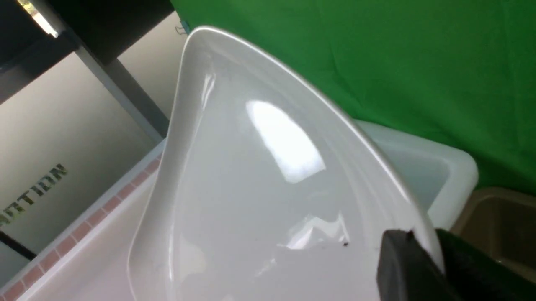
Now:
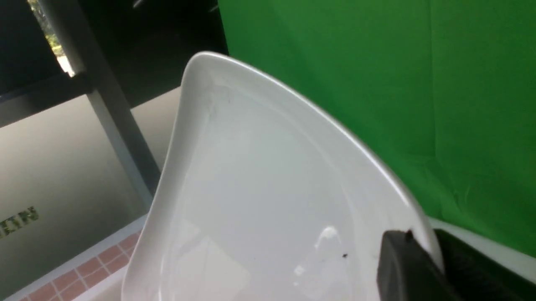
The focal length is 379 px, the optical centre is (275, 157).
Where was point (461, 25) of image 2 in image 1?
out of view
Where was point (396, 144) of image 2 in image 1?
[308, 62]
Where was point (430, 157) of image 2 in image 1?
[332, 69]
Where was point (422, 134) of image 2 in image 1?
[321, 52]
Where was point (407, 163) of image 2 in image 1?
[319, 77]
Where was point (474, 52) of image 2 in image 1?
out of view
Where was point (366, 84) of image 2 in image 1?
[273, 17]
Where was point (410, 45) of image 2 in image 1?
out of view
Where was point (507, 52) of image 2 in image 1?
out of view
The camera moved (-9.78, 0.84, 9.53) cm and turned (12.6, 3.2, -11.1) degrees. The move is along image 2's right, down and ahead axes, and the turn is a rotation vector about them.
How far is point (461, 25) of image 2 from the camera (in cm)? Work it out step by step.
Match in image 1: out of view, so can't triangulate
Depth: about 28.7 cm
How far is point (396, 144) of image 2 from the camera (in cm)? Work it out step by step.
Match in image 1: (308, 62)
Lens distortion: small
Corrected for the turn = (308, 62) rotated by (-12.6, -3.2, 11.1) degrees = (295, 153)
Parallax in x = 295 - 396 = -101 px
Pixels from centre = 295 - 275 = 20 px
Depth = (focal length * move right - pixels from centre * move ahead) / parallax = (379 * (-9.78) - 20 * 9.53) / (-101) = (-3706.62 - 190.6) / (-101) = -3897.22 / (-101) = 38.6 cm
